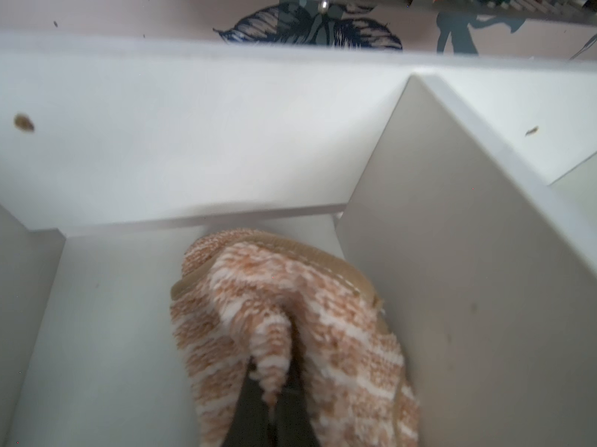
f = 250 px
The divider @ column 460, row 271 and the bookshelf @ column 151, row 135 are 13 cm apart.
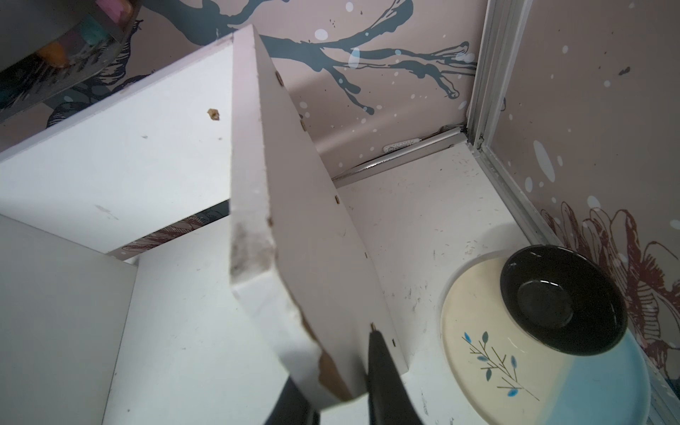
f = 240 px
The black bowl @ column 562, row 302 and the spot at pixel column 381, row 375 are 36 cm apart.
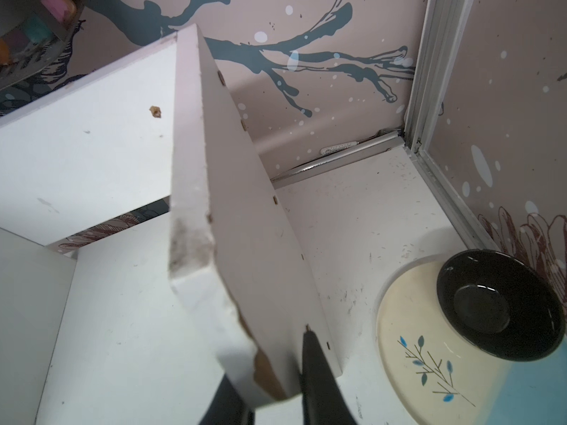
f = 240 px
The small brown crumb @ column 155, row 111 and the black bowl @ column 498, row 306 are 42 cm apart.
